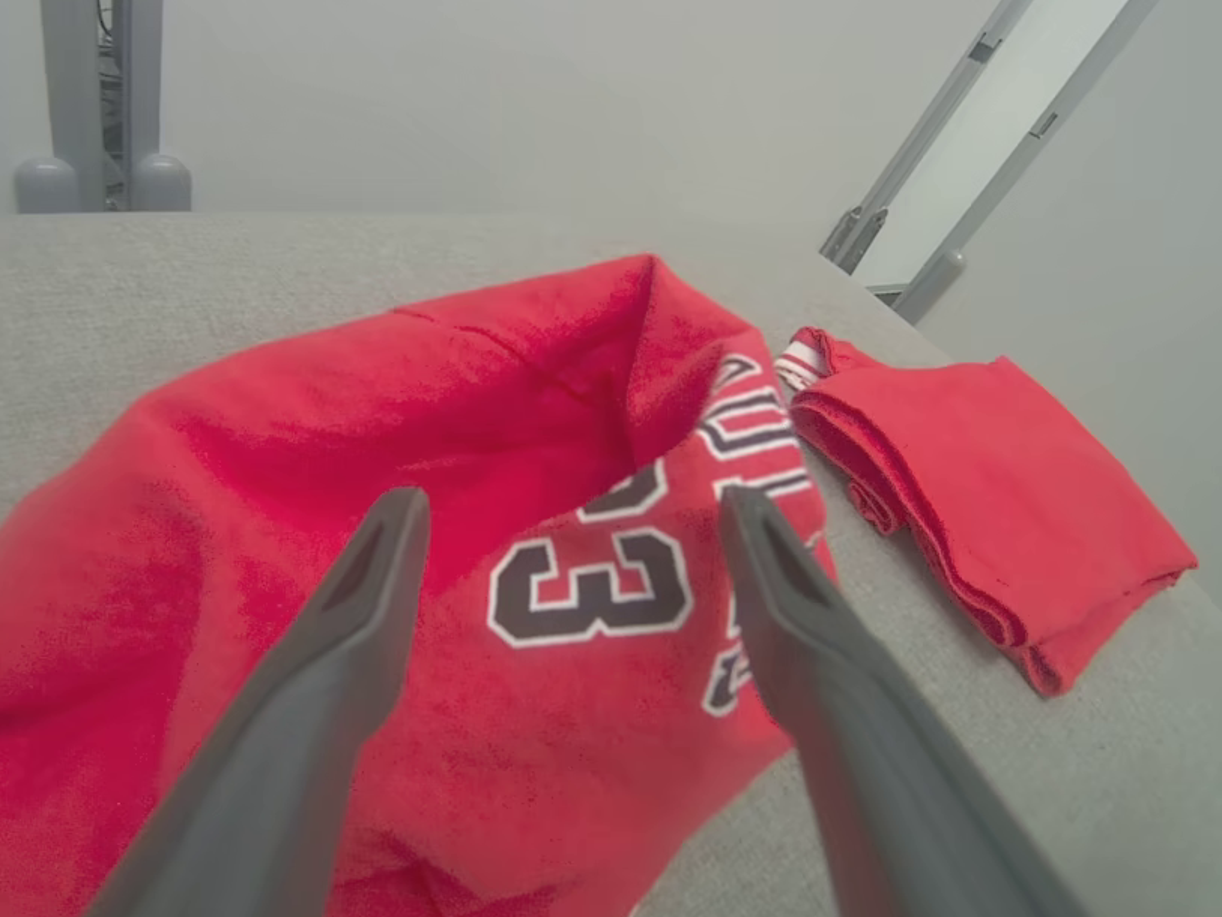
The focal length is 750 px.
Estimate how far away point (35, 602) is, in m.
0.127
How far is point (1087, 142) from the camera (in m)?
0.918
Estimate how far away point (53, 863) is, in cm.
11.7
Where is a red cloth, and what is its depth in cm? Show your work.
Pixel: (970, 462)
Opposite edges: (849, 345), (1123, 621)
Apparent size = √((1123 − 849)² + (621 − 345)²) = 389 px
True size ≈ 17.6 cm
Distance from the camera = focal length × true size ÷ apparent size = 750 × 17.6 ÷ 389 = 33.9 cm
